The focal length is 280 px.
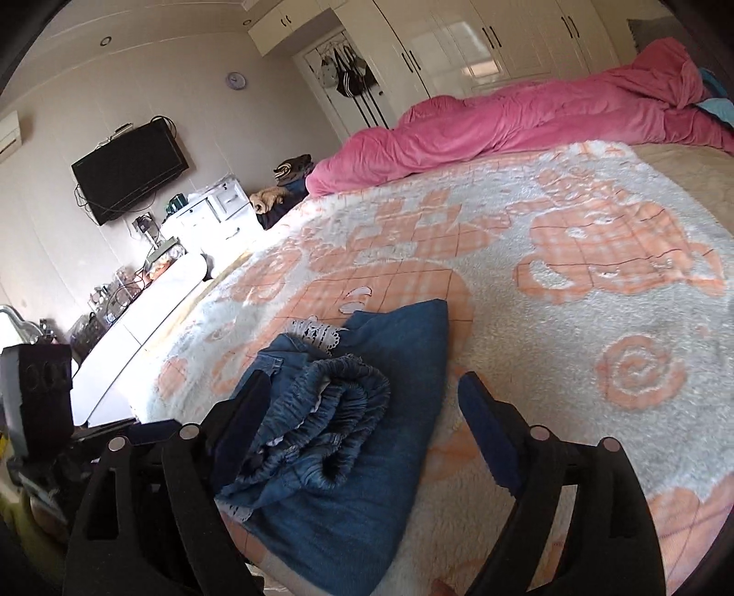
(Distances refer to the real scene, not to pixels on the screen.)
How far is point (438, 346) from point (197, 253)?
1.59 meters

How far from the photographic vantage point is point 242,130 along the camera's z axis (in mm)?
2000

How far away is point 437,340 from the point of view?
20.8 cm

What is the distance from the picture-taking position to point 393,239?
17.79 inches

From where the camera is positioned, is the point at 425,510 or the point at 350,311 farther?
the point at 350,311

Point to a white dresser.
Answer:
[136, 321]

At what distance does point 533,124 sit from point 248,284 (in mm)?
829

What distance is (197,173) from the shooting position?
5.461ft

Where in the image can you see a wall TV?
(128,170)

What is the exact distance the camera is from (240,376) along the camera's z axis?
0.34 meters

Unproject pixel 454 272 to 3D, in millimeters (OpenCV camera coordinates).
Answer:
(102, -33, 310)

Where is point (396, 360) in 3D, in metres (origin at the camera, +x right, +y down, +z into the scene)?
(0.024, 0.046, 0.217)

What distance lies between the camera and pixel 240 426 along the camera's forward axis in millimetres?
81

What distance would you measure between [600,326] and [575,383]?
0.192 feet

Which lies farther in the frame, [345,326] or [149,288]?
[149,288]

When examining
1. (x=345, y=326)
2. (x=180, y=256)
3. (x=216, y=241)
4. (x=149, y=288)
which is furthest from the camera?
(x=216, y=241)

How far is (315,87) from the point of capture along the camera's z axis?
275.9 cm

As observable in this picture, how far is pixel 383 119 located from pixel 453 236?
3.28 m

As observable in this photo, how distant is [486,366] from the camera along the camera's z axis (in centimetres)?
19.7
